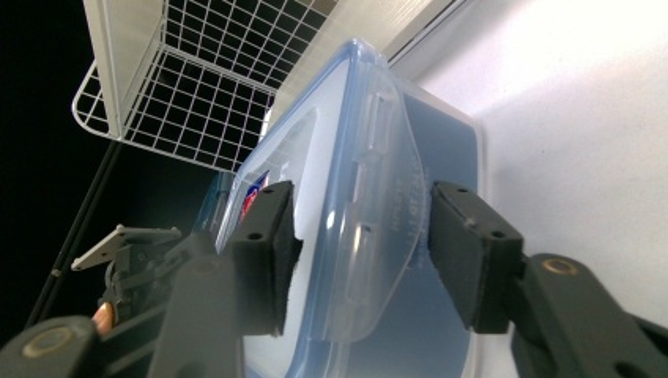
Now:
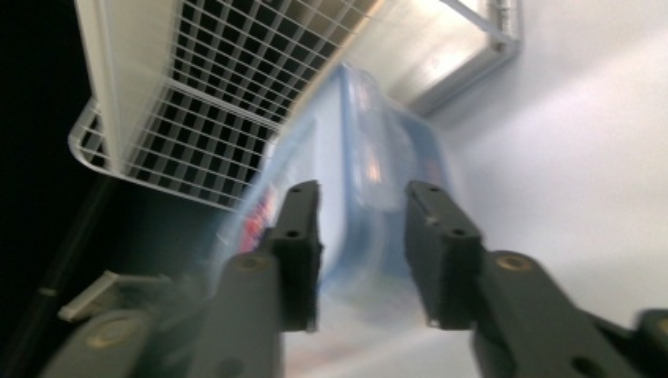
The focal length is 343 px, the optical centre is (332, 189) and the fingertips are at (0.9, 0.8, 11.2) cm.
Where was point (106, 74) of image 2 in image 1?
[104, 41]
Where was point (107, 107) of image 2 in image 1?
[105, 73]
